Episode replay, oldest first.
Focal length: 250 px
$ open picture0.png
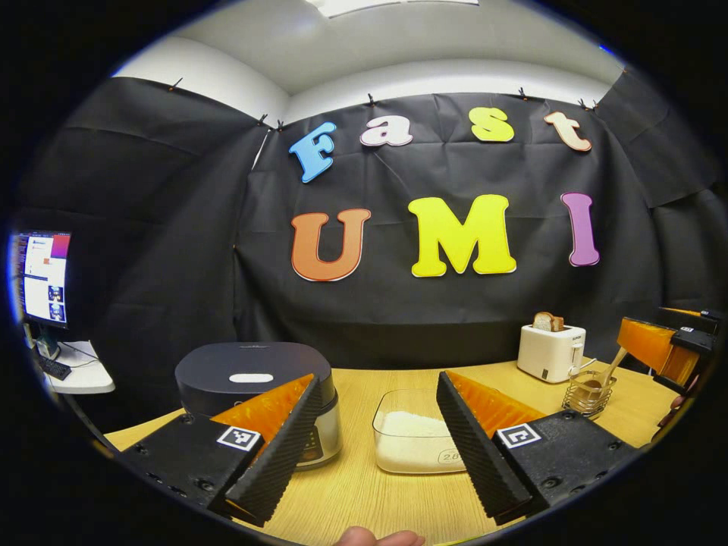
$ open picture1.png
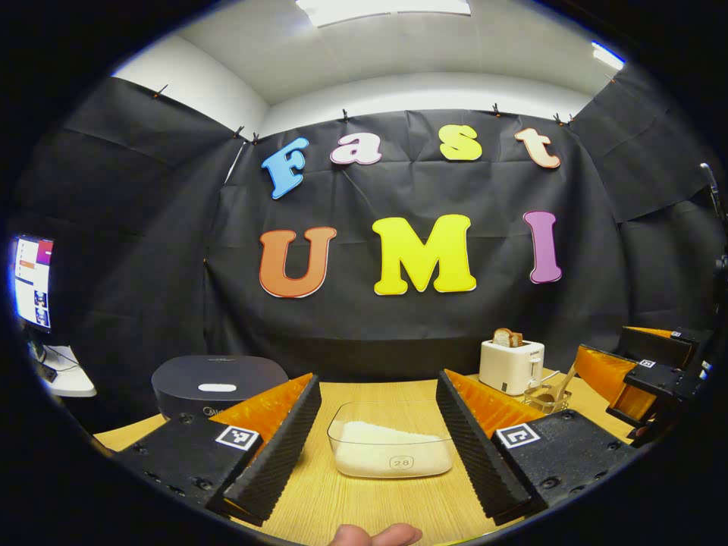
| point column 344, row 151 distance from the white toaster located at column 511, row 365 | 1.082 m |
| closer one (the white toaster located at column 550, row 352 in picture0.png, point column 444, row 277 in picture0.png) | the white toaster located at column 550, row 352 in picture0.png |
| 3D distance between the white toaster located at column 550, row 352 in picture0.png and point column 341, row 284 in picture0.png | 0.685 m |
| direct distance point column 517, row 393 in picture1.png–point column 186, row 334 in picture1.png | 1.172 m |
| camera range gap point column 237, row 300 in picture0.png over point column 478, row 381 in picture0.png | 0.359 m |
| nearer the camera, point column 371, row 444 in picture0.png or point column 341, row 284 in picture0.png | point column 371, row 444 in picture0.png |
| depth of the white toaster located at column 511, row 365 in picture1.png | 0.485 m |
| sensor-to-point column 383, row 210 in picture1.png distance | 0.834 m |
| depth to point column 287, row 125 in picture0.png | 1.040 m |
